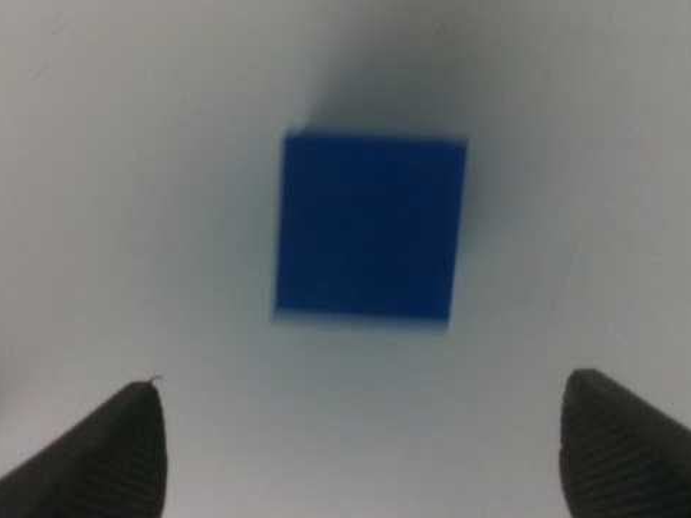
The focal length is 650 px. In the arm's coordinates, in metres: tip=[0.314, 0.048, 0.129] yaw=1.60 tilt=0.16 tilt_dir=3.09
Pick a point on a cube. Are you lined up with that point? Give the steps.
Cube: pixel (370, 229)
Spot straight below the gripper: (351, 330)
Offset right in the image ≈ 0.006 m
Offset up in the image ≈ 0.028 m
Image right, in the arm's axes = (cos(yaw), sin(yaw)) = (cos(1.60), sin(1.60)) = (-0.029, 1.000)
Image up, in the arm's axes = (-sin(yaw), cos(yaw)) = (-1.000, -0.029)
Move = offset right × image right + offset up × image up = 0.006 × (-0.029, 1.000) + 0.028 × (-1.000, -0.029) = (-0.028, 0.005) m
Goal = tip + move = (0.314, 0.048) + (-0.028, 0.005) = (0.286, 0.053) m
Distance to move = √((-0.028)² + 0.005²) = 0.028 m
Lined up (within 0.02 m)? 0.028 ≥ 0.02, so no
